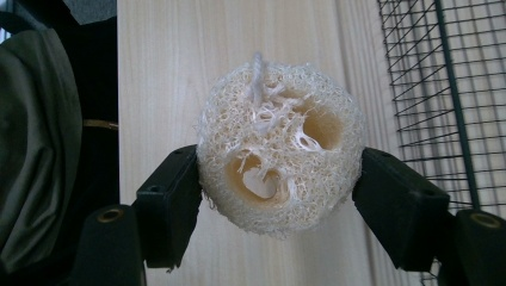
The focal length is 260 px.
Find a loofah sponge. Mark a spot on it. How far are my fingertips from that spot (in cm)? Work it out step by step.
Where the fingertips would meet: at (272, 162), depth: about 11.2 cm
Loofah sponge: at (279, 148), depth: about 7.5 cm
Ahead = object depth - fingertip depth = 7.5 - 11.2 = -3.7 cm
Right of the fingertips: about -0.1 cm
Down from the fingertips: about -0.7 cm
Straight-line distance = sqrt(ahead^2 + right^2 + down^2) = sqrt((-3.7)^2 + (-0.1)^2 + (-0.7)^2) = 3.8 cm
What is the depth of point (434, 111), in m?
0.217
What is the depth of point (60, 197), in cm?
30.2
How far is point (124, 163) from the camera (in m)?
0.234
